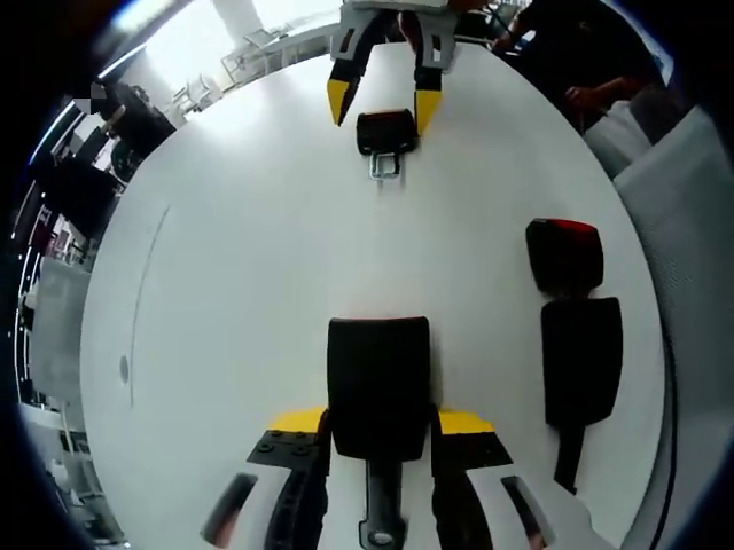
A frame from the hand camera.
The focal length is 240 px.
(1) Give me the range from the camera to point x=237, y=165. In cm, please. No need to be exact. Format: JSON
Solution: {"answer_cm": 21}
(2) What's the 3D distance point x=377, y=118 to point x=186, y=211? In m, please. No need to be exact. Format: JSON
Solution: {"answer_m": 0.24}
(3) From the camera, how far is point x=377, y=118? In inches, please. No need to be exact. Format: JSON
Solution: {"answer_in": 7}
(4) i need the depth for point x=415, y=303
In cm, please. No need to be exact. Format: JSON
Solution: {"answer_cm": 14}
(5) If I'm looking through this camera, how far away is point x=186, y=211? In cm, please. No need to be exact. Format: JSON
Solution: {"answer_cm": 21}
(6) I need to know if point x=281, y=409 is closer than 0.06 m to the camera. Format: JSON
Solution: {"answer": false}
